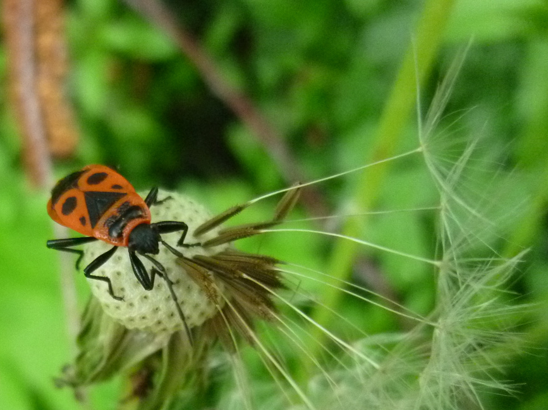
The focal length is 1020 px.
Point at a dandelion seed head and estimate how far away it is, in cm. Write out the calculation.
Pixel: (158, 298)
Endpoints: (131, 327), (193, 200)
Size in pixels = sqrt((193 - 131)^2 + (327 - 200)^2) = 141 px
Real size: about 1.1 cm
Depth = focal length * real size / size in pixels = 1020 * 1.1 / 141 = 8.0 cm
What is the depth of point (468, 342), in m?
0.092
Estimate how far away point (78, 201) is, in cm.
8.8
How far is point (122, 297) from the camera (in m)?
0.082
